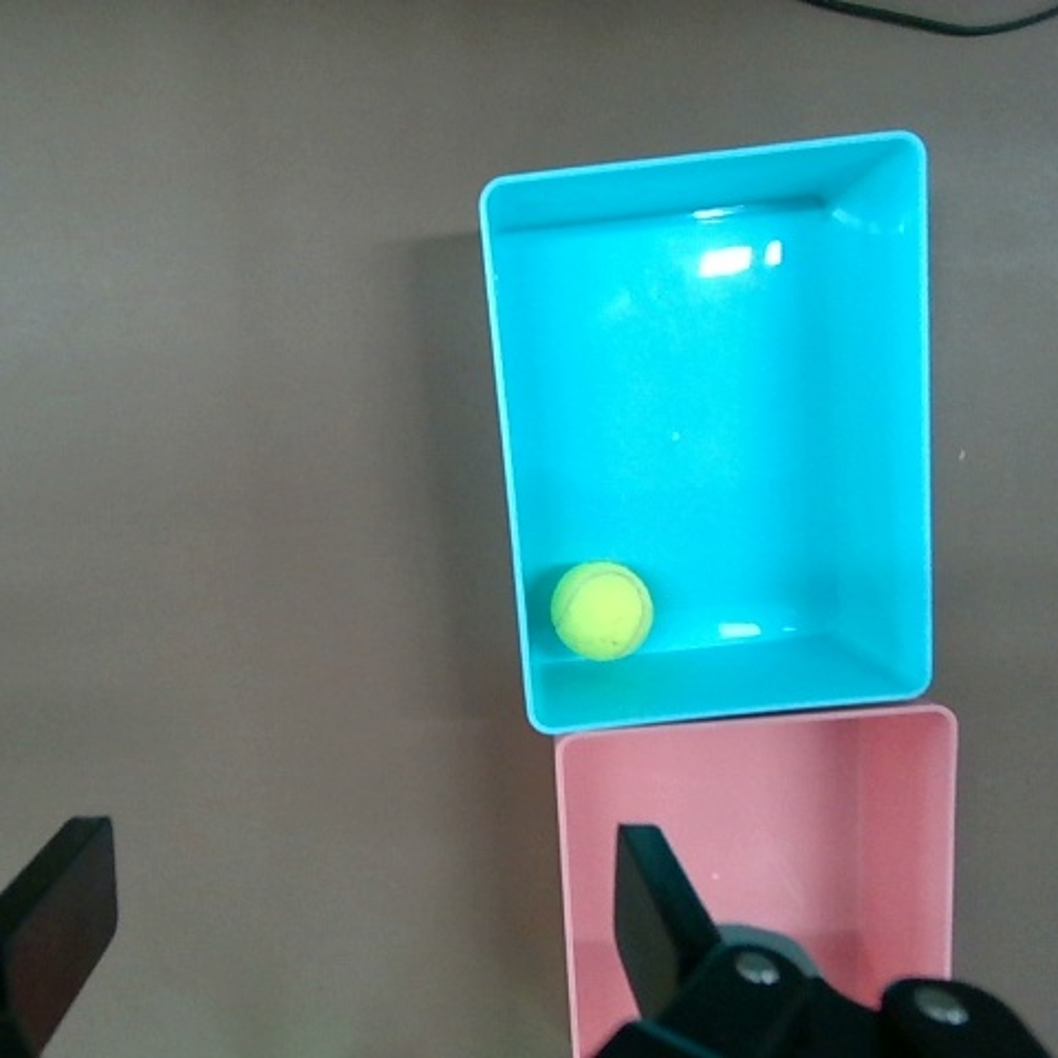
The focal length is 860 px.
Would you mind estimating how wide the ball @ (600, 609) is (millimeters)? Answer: 65 mm
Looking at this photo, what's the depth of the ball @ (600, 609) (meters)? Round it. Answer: 0.53 m
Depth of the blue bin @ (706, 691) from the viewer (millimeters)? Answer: 535 mm
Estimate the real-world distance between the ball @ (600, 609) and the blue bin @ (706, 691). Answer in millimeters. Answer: 85 mm
